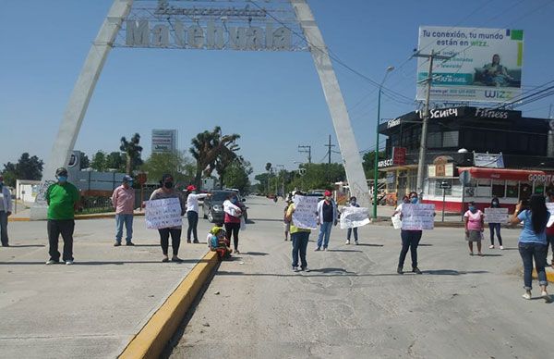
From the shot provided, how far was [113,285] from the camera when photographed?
8242mm

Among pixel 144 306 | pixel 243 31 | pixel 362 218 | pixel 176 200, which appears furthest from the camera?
pixel 243 31

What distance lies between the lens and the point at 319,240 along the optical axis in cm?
1544

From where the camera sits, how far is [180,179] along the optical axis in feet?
256

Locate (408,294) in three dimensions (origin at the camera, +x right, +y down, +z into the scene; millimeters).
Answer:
(2267, 1981, 9242)

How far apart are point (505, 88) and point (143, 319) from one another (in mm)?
49691

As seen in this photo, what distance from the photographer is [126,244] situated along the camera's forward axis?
13500 millimetres

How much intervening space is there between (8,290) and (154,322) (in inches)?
119

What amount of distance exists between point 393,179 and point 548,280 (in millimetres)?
48323

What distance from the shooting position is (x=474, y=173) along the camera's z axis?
38875 millimetres

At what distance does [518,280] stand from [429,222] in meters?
2.24

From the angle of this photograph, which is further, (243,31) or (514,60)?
(514,60)

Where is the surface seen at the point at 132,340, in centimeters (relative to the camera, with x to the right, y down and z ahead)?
(-147, 163, 547)

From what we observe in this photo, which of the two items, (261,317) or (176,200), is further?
(176,200)

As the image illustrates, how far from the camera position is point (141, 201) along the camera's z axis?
3744 cm

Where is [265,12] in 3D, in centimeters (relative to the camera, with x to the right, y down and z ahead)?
(-63, -907, 2919)

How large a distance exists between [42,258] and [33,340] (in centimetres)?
598

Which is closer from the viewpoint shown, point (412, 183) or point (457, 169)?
point (457, 169)

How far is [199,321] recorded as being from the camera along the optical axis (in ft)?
23.6

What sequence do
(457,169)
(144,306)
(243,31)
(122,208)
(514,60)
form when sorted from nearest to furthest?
1. (144,306)
2. (122,208)
3. (243,31)
4. (457,169)
5. (514,60)

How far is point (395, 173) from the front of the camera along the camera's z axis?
2280 inches

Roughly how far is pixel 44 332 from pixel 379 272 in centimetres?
760

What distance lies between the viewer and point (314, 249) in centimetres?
1599
